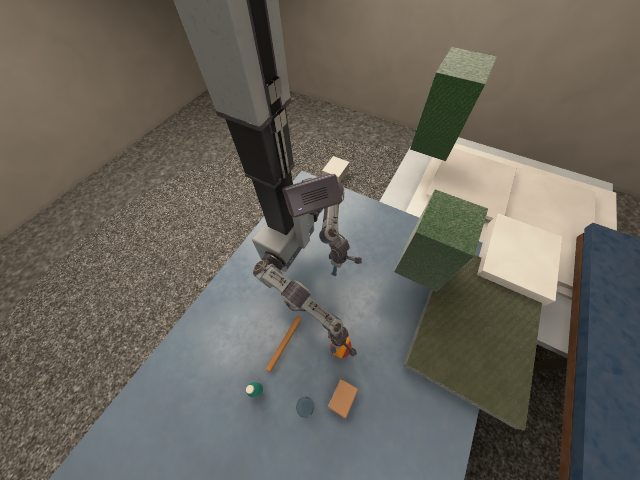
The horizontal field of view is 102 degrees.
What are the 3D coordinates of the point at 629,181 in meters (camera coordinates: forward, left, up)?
(2.639, -3.147, 0.595)

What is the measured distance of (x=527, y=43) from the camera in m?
2.25

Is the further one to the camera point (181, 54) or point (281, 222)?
point (181, 54)

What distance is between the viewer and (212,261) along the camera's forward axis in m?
2.42

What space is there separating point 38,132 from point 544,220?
436.2 cm

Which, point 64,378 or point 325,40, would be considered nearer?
point 64,378

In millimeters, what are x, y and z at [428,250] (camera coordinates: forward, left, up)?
(1049, -438, -42)

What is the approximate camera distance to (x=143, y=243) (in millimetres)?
2540

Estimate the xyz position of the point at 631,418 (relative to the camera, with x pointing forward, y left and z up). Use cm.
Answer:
(105.3, -126.3, -72.4)

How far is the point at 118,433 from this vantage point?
116.0 cm

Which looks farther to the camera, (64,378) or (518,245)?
(64,378)

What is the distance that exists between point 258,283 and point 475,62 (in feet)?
5.46

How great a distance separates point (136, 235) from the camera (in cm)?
259.0

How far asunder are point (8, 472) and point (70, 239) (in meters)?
1.82

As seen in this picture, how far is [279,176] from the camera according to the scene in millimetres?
884

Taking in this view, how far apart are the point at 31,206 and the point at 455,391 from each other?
4034 mm

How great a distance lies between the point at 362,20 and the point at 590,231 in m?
2.80

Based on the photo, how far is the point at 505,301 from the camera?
1323 mm

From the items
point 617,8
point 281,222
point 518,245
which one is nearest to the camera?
point 281,222

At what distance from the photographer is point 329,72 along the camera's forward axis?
131.44 inches

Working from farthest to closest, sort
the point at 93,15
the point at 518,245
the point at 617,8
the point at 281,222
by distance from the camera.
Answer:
1. the point at 93,15
2. the point at 617,8
3. the point at 518,245
4. the point at 281,222

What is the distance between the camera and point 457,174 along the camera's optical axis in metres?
1.88

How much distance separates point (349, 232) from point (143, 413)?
55.18 inches
